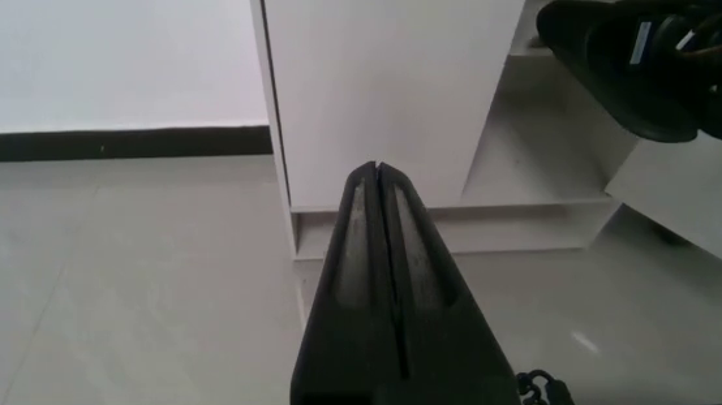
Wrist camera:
(1) So which is further, the spot at pixel [253, 145] or the floor located at [123, 280]?
Solution: the spot at pixel [253, 145]
(2) So which is further, the spot at pixel [347, 8] or the spot at pixel [153, 145]?
Solution: the spot at pixel [153, 145]
(3) So which is further, the spot at pixel [551, 387] or the spot at pixel [459, 222]?
Solution: the spot at pixel [459, 222]
(4) So how far is the floor located at [123, 280] from the spot at pixel [153, 145]? Measure in cm.
Solution: 21.1 centimeters
(5) Please report the distance between the lens and the spot at pixel [524, 341]. Measure in cm.
Solution: 50.7 centimeters
(6) Let me know the depth of the spot at pixel [95, 56]. Measure in cm.
Solution: 52.3 centimeters
(7) Work out how far the spot at pixel [551, 387] is from the spot at pixel [347, 8]. Measure in cm.
Solution: 42.9 centimeters
